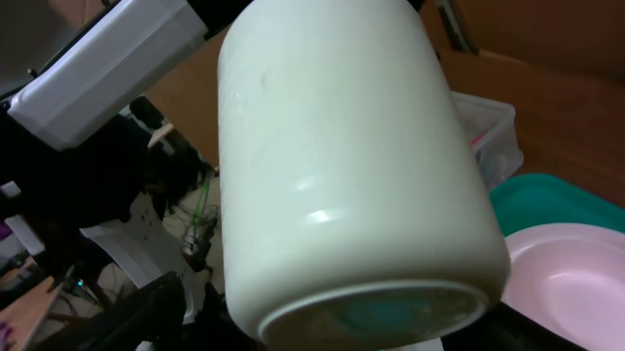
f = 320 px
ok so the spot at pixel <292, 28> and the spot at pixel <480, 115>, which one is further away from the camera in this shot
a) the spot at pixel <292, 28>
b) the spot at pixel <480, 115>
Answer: b) the spot at pixel <480, 115>
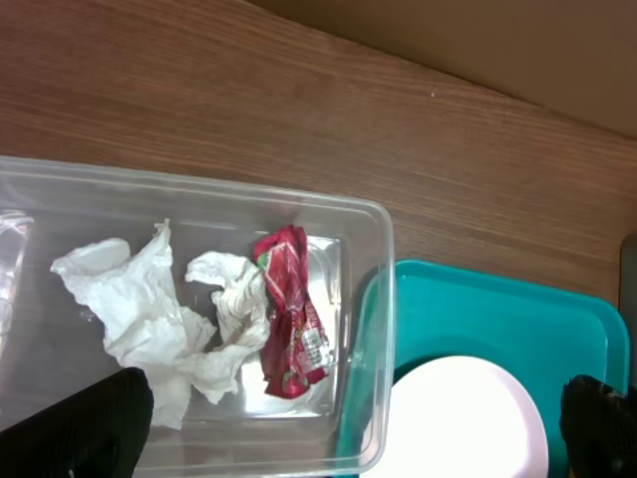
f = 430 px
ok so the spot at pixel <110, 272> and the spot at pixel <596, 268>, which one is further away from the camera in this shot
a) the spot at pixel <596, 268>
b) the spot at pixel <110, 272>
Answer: a) the spot at pixel <596, 268>
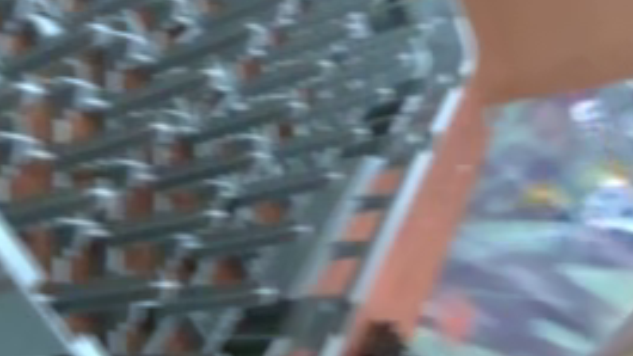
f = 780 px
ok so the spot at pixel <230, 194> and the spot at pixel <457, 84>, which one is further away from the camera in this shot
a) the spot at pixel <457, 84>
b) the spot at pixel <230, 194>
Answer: a) the spot at pixel <457, 84>
